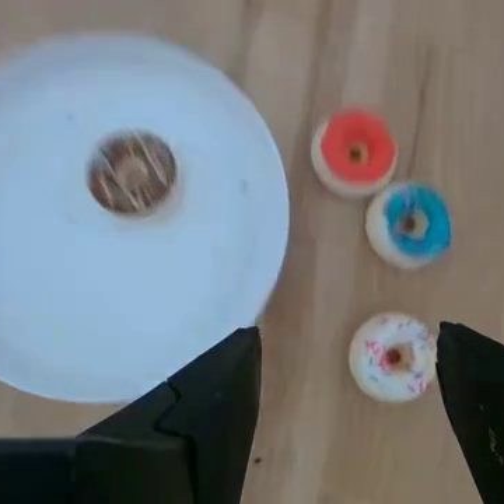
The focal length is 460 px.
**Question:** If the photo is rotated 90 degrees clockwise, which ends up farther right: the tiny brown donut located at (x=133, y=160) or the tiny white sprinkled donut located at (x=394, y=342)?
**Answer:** the tiny brown donut

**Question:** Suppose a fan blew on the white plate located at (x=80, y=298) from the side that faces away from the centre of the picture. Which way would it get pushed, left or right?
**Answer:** right

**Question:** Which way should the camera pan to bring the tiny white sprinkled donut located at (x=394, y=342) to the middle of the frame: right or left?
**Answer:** right

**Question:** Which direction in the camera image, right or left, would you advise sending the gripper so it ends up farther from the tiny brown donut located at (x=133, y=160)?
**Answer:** right

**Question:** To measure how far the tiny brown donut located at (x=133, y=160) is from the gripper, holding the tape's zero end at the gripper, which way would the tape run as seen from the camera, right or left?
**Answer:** left

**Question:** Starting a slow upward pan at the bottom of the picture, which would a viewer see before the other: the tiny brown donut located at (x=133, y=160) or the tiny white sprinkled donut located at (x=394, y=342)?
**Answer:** the tiny white sprinkled donut

